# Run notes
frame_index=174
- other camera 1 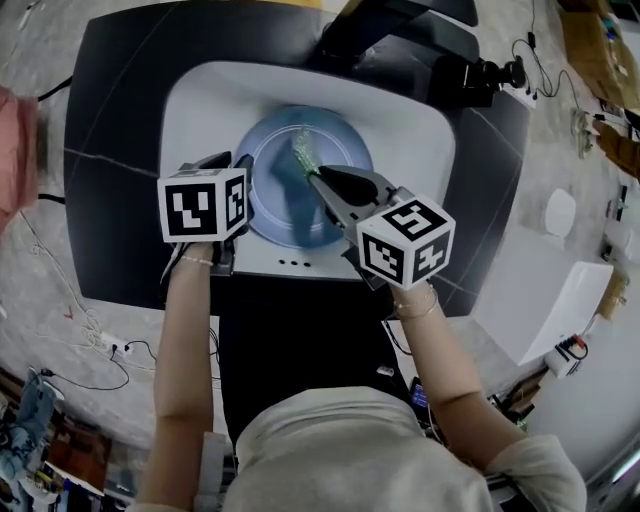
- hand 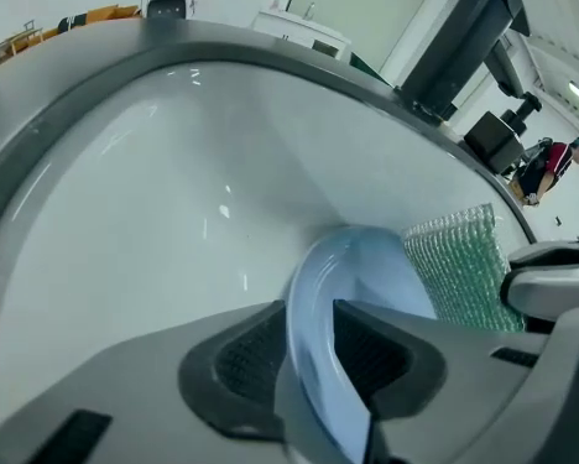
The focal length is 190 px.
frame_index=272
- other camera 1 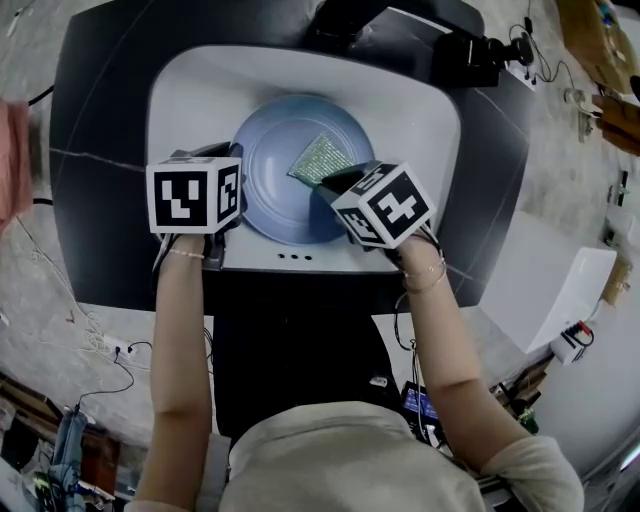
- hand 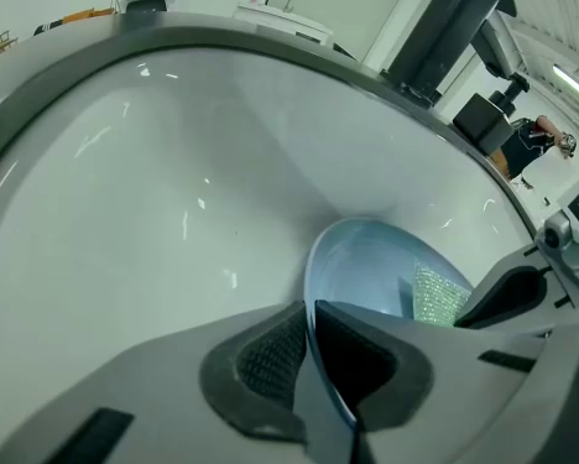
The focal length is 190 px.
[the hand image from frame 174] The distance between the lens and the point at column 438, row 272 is 112mm.
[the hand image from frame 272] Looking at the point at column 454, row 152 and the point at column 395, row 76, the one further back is the point at column 454, row 152.
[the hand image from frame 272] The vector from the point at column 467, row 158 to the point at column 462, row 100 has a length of 4178mm.
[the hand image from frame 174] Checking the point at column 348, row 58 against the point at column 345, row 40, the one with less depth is the point at column 345, row 40.
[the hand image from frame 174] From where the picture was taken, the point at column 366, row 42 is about 1571mm away.
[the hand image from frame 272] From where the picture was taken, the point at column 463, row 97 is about 2030mm away.
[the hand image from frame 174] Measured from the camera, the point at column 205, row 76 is 85mm away.
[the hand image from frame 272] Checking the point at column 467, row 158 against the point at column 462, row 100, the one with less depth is the point at column 467, row 158.
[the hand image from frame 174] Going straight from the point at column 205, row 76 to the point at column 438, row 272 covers 203mm.
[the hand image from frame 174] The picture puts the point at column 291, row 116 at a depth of 121mm.
